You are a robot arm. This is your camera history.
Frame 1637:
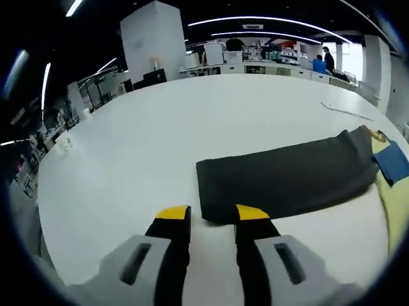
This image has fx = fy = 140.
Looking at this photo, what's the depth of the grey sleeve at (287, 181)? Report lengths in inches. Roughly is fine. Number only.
6
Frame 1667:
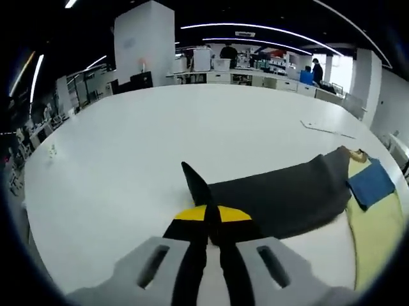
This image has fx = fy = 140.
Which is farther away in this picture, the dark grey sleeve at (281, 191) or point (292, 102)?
point (292, 102)
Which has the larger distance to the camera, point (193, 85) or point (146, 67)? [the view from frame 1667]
point (146, 67)
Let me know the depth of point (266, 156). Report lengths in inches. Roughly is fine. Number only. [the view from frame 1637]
7
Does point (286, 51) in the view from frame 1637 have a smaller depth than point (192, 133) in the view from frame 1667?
no
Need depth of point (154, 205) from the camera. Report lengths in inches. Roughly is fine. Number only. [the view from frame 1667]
7
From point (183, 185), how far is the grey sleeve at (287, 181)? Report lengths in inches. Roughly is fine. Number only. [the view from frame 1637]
5
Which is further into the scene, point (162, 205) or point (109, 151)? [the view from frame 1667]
point (109, 151)
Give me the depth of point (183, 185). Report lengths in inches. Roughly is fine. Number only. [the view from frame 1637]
7
